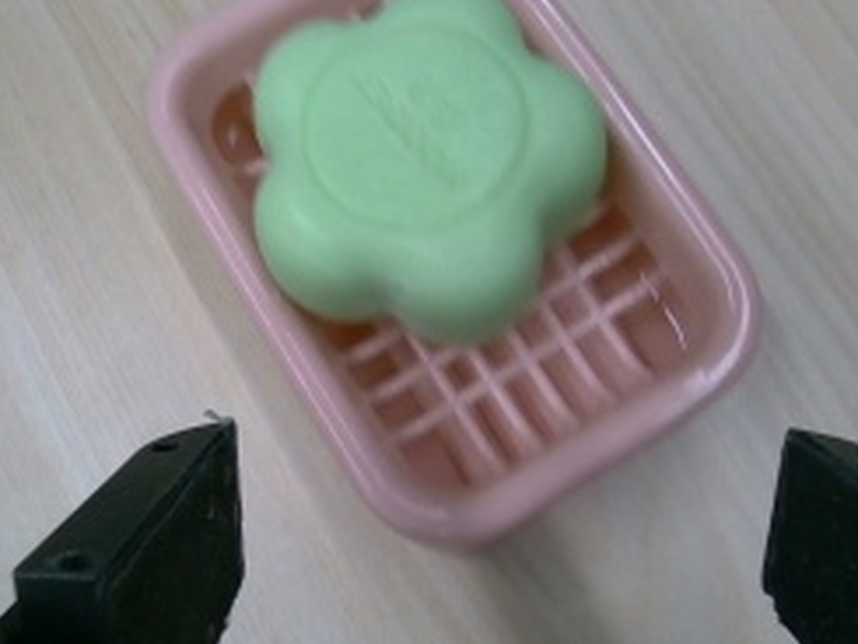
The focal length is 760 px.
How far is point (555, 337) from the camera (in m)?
0.158
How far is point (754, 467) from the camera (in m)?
0.168
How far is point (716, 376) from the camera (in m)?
0.139
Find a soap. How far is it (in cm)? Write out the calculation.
Location: (425, 152)
Edges: (264, 169), (604, 169)
Size in pixels = 604 − 264 = 340 px
Actual size ≈ 5.9 cm
Distance from the camera = focal length × actual size / size in pixels = 760 × 5.9 / 340 = 13.2 cm
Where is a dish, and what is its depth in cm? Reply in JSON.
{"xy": [719, 323], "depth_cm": 14.2}
